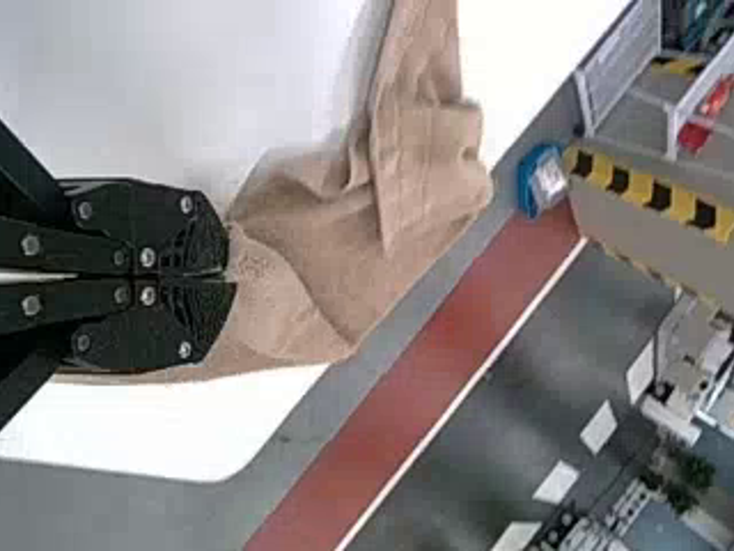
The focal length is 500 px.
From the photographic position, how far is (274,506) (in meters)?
2.24

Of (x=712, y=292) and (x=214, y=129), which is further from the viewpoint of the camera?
(x=712, y=292)

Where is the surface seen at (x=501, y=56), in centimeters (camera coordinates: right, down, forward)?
(14.4, -23.5, 52.3)

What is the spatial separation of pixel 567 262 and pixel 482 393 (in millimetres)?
995

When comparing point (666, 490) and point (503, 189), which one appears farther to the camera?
point (666, 490)

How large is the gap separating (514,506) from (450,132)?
5976 mm

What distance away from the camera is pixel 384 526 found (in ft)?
10.62

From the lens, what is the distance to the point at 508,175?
2.11m

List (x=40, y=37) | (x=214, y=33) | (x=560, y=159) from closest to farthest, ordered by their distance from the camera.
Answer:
1. (x=40, y=37)
2. (x=214, y=33)
3. (x=560, y=159)

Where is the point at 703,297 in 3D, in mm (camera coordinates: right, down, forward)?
(1717, 112, 2414)

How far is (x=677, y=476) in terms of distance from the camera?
11648 mm

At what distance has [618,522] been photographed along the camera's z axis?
1197.4cm

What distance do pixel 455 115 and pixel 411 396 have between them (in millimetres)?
2243

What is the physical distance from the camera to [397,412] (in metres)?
2.55

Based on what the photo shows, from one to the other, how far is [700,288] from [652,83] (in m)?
1.02

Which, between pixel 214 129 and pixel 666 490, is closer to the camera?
pixel 214 129

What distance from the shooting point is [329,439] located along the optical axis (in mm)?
2243

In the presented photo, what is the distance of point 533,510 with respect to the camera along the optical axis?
6.28 meters

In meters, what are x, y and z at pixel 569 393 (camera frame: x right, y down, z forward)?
(1.954, 1.138, 4.657)

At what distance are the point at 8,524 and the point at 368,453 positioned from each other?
152.9 cm

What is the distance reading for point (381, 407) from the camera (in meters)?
2.41

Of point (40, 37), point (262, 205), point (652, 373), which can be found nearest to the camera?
point (40, 37)

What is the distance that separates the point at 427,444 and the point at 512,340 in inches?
32.59
